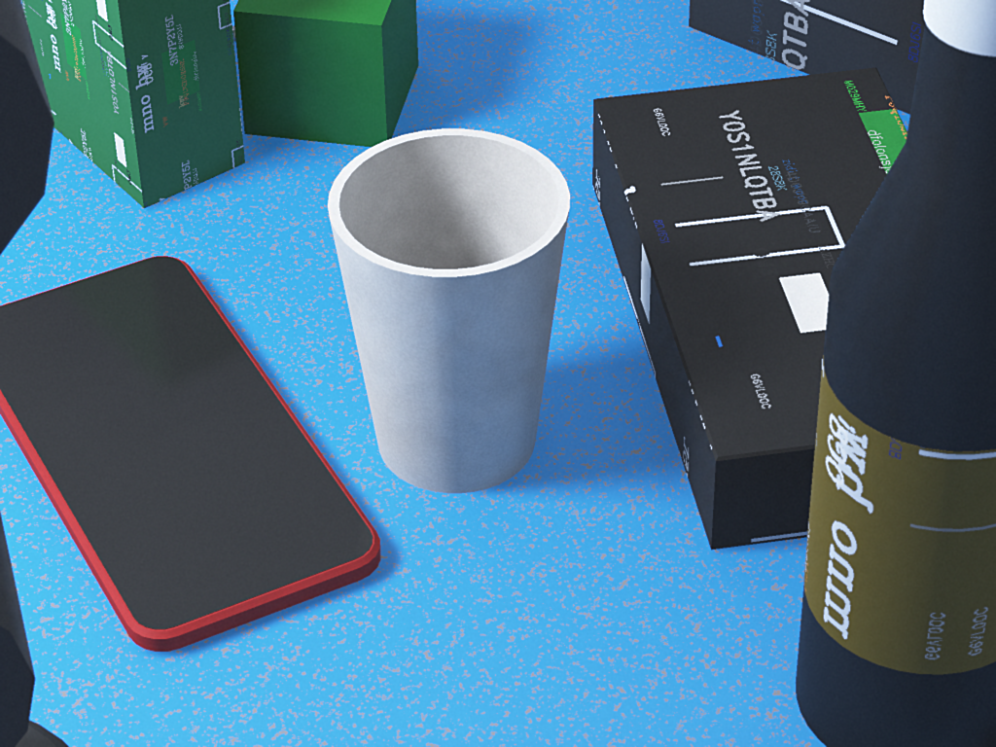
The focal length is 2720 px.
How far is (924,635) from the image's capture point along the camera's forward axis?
66.3 cm

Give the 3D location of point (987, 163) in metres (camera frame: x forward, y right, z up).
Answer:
(0.587, 0.106, 0.045)

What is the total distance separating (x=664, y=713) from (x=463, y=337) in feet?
0.37

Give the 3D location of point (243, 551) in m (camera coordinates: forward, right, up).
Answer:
(0.753, -0.070, -0.049)

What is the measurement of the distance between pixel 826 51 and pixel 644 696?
29.0 cm

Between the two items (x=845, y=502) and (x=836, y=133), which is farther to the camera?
(x=836, y=133)

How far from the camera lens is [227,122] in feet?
2.90

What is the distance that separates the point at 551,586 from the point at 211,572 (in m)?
0.09

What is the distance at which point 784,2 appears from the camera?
923mm

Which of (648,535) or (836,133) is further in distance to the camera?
(836,133)

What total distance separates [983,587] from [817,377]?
123mm

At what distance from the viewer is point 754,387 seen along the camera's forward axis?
76.0 centimetres

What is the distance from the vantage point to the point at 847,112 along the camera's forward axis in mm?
858

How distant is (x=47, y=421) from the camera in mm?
795

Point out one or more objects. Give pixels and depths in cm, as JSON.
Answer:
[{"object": "phone", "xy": [173, 455], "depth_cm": 78.3}]

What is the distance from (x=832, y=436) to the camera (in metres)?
0.65

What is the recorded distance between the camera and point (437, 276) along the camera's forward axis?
0.72 m

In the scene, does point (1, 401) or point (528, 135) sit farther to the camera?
point (528, 135)
